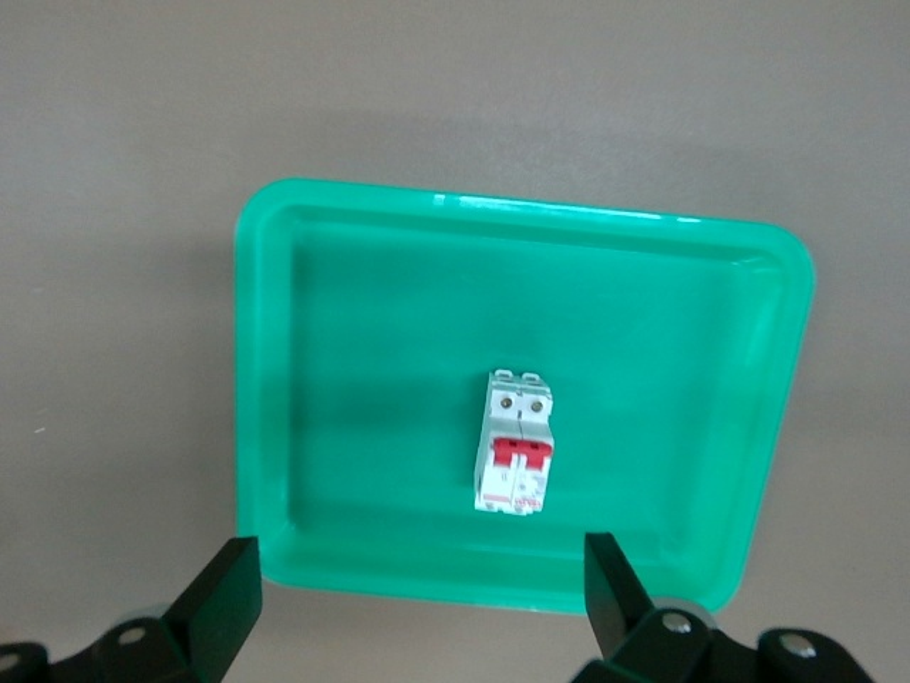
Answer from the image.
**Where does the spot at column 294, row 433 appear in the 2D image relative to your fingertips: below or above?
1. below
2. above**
2

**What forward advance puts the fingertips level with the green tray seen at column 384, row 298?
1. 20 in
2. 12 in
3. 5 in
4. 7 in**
4

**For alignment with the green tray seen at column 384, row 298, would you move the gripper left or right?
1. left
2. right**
1

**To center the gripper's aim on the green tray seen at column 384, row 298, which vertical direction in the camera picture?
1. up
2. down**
1

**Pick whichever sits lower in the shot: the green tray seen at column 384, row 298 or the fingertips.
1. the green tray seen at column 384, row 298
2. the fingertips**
2

